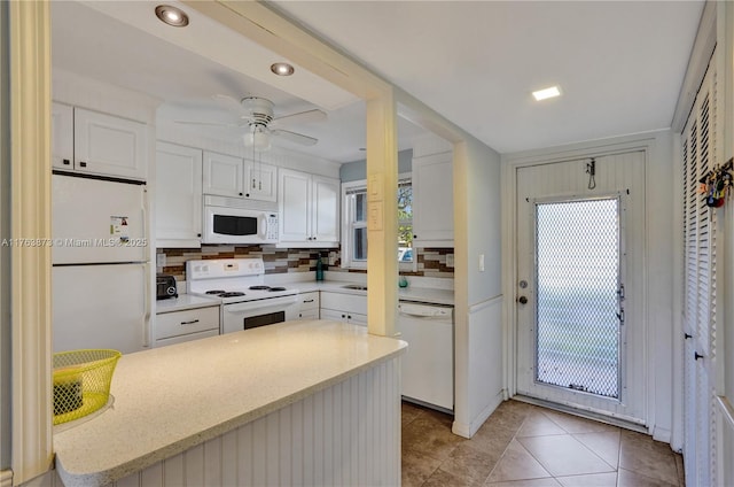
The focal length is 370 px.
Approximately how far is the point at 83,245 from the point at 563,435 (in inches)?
134

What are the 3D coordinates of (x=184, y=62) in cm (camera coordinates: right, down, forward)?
(-94, -93, 192)

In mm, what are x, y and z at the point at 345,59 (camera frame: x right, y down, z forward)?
(-92, -799, 1619)

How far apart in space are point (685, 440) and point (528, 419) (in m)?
0.99

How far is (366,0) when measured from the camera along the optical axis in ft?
4.22

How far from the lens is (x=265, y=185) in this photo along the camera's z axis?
11.9 feet

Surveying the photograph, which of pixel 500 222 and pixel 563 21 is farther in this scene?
pixel 500 222

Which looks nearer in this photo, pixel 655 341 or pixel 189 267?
pixel 655 341

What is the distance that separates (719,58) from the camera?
117 cm

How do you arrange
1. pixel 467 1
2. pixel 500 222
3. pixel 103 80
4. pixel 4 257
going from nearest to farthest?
pixel 4 257
pixel 467 1
pixel 103 80
pixel 500 222

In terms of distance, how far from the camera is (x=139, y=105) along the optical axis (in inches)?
91.8

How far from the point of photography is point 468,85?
1955 mm

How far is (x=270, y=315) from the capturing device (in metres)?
3.30

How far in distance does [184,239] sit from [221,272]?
1.89 feet

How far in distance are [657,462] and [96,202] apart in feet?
12.5

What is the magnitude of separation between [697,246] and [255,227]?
3173 millimetres

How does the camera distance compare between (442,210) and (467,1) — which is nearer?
(467,1)

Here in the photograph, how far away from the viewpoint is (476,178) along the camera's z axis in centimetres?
290

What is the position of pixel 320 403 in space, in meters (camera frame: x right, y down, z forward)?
(-0.18, 0.60, 1.41)

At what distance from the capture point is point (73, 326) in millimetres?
2064

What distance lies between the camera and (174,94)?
91.4 inches

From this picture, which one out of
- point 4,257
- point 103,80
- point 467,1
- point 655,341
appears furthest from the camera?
point 655,341

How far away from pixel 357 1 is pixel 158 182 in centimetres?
228
